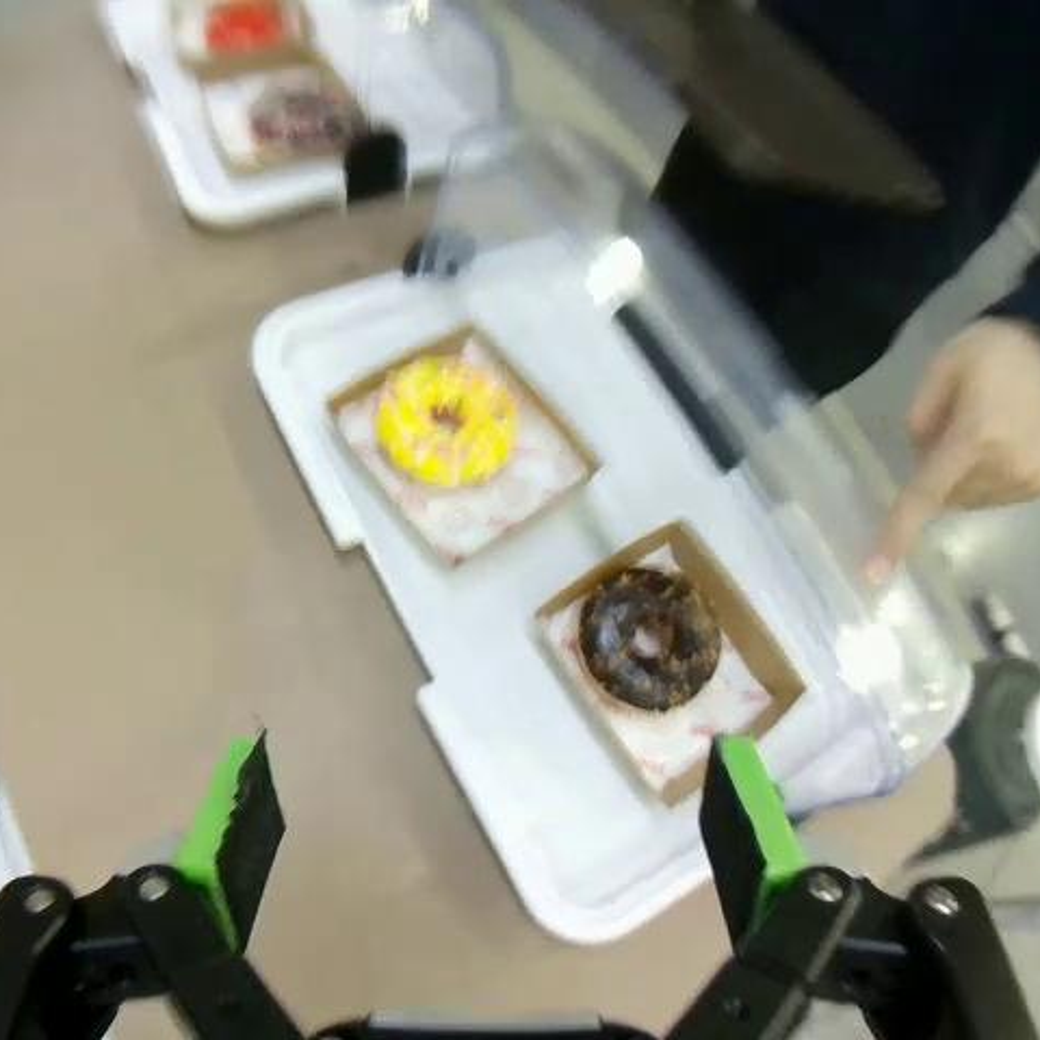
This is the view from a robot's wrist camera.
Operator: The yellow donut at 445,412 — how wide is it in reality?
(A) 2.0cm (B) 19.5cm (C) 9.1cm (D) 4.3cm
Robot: C
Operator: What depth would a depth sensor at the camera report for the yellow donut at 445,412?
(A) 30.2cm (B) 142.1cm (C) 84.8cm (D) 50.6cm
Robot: D
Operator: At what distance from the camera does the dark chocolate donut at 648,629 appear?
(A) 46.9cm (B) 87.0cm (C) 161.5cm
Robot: A
